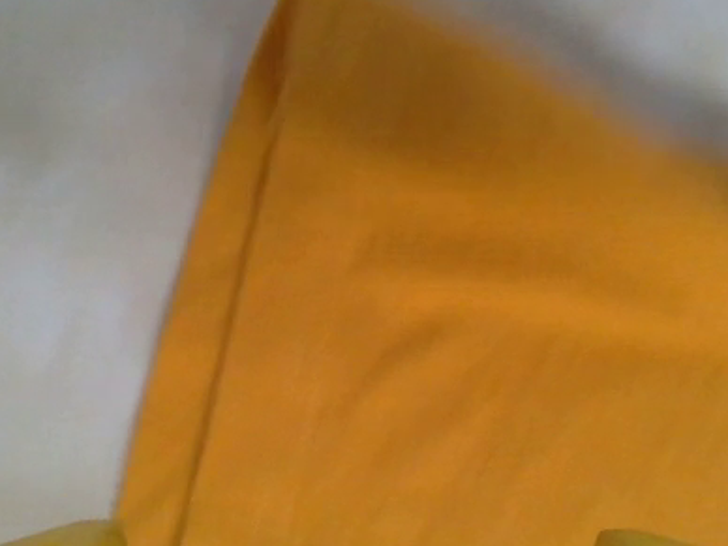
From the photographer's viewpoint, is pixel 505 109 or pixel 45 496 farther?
pixel 505 109

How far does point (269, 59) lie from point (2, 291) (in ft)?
0.242

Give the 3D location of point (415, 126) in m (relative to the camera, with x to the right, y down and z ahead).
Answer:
(0.012, -0.033, 0.168)

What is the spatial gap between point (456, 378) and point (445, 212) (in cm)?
3.8

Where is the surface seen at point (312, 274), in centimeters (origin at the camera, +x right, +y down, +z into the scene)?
(-1.1, 0.0, 16.2)

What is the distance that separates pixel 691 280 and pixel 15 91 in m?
0.160

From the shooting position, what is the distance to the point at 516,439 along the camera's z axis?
0.172 m

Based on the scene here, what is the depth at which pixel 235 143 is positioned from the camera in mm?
159

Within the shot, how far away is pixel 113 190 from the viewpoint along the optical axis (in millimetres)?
154

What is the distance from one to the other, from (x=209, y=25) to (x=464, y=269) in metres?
0.077

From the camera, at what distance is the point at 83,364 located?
0.497 feet

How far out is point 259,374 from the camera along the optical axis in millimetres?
159

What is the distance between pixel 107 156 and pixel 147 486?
70 millimetres

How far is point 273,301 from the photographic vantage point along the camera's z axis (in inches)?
6.30

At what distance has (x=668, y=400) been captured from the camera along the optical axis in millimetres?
182

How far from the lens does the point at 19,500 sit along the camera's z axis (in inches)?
5.83

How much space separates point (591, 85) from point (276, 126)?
3.02 inches

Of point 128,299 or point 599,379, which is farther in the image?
point 599,379

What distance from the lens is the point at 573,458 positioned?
6.91 inches

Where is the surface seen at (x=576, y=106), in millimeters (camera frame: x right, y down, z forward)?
(51, -40, 177)

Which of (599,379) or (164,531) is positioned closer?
(164,531)
